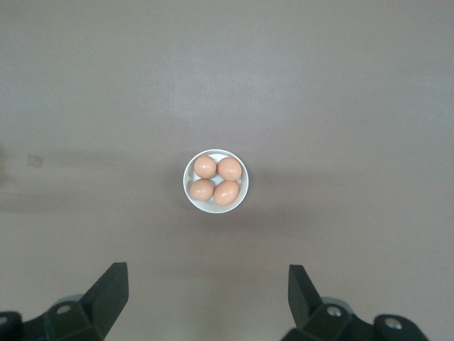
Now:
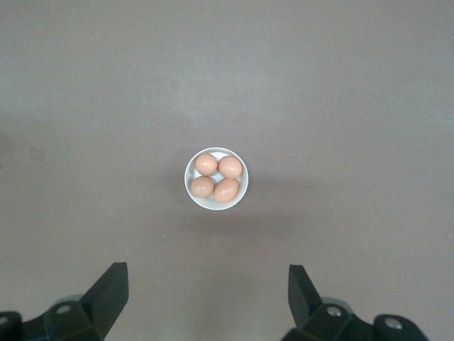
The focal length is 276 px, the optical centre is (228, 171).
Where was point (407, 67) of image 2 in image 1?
[411, 60]
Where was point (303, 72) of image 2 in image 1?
[302, 68]
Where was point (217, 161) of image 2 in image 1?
[216, 163]
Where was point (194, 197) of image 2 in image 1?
[194, 201]
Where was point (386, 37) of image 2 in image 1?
[388, 29]
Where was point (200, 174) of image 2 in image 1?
[199, 177]
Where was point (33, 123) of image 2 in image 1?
[29, 130]
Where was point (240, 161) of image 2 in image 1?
[240, 163]
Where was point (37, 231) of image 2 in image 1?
[37, 239]
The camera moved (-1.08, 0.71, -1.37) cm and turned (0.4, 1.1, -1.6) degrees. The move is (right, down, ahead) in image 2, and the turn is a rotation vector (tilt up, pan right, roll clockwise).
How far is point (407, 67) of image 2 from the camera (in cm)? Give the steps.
Same point in image 1: (411, 60)
Lens distortion: small
Without the rotation = (411, 60) rotated by (-0.4, -1.1, 1.6) degrees = (406, 69)
Disparity in y = 69 - 67 = 2 px, too small to triangulate
Estimated depth ≈ 52.4 cm
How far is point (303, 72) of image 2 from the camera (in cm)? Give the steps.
Same point in image 1: (302, 68)
Lens distortion: small
Without the rotation = (302, 68) rotated by (-0.4, -1.1, 1.6) degrees = (299, 73)
Disparity in x = 299 - 303 = -4 px, too small to triangulate
Estimated depth ≈ 52.6 cm
